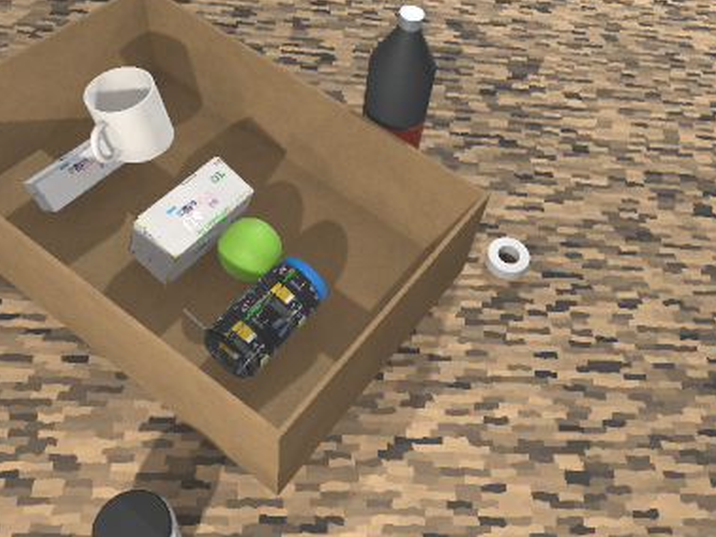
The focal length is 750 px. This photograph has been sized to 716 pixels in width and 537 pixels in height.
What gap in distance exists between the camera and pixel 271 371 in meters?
0.948

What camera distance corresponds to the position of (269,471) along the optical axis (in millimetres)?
823

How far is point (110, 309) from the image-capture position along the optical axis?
79.1 centimetres

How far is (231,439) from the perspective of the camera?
832mm

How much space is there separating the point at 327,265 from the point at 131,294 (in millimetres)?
258

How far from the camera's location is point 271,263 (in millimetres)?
973

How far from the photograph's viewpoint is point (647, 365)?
1002 millimetres

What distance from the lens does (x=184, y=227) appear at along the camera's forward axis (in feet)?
3.065

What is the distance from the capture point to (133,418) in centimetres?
90.4

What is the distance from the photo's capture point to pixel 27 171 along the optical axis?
1088 millimetres

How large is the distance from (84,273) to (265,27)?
56.7cm

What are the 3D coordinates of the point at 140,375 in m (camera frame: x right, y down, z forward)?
(-0.249, 0.122, 0.891)

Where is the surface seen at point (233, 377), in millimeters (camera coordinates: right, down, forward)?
(-151, 132, 939)

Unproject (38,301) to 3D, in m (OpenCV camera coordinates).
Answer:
(-0.394, 0.039, 0.963)
